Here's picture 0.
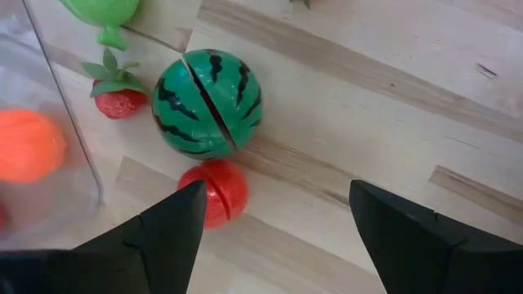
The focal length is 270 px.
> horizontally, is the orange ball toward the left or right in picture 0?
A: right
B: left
B
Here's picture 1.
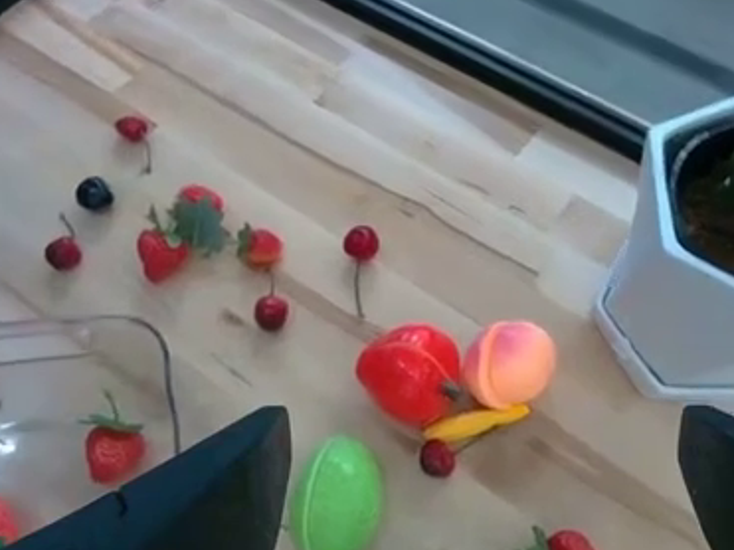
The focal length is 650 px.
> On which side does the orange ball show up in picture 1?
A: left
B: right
B
